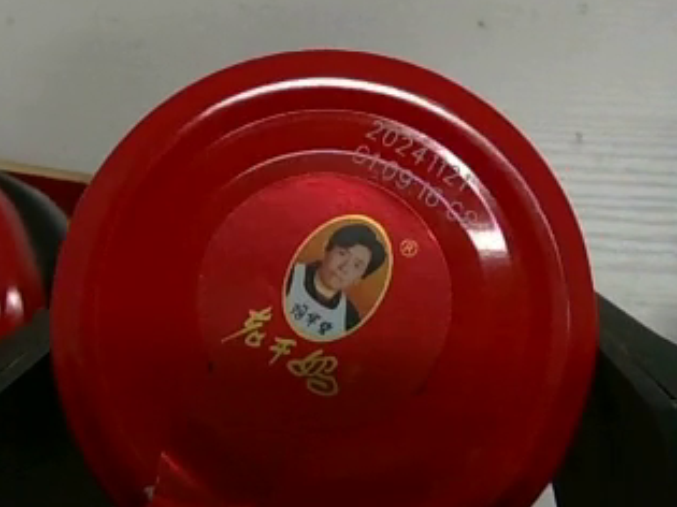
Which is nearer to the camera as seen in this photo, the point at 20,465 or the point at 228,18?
the point at 20,465

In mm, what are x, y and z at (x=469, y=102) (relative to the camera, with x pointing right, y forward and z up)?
(16, 105, 19)

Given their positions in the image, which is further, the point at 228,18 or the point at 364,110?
the point at 228,18

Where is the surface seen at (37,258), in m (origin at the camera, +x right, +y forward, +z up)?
(-0.049, 0.139, -0.001)

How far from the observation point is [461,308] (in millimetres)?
99

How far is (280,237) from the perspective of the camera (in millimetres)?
101

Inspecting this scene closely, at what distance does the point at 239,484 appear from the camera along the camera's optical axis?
9.8 centimetres

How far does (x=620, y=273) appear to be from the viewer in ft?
0.842

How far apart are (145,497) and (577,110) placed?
20.7 cm

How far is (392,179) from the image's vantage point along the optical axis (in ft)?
0.332

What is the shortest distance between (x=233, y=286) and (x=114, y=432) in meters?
0.021

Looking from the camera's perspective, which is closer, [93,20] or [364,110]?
[364,110]

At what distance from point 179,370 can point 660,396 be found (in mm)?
53

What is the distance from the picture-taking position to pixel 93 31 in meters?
0.285

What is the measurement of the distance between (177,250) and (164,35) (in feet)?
0.653

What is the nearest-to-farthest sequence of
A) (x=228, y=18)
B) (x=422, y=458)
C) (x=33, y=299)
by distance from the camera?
(x=422, y=458) → (x=33, y=299) → (x=228, y=18)

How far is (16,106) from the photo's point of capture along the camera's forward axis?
28.4cm

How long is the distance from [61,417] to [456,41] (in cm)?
19.9

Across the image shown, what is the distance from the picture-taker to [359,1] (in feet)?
0.907

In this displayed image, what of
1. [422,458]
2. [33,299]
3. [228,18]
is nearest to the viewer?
[422,458]

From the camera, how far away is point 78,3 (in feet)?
0.941

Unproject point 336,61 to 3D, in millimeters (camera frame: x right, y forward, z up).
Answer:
(0, 105, 24)
